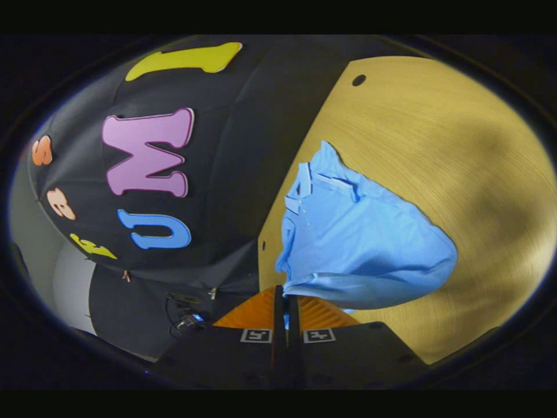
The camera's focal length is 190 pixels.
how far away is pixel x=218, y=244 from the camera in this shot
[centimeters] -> 78.9 cm
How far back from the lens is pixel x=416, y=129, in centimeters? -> 15.4 cm
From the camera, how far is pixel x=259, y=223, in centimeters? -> 79.0 cm
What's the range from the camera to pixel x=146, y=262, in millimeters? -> 707 mm
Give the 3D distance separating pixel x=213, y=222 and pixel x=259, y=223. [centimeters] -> 19.3 cm
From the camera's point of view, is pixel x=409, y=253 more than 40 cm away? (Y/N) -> N
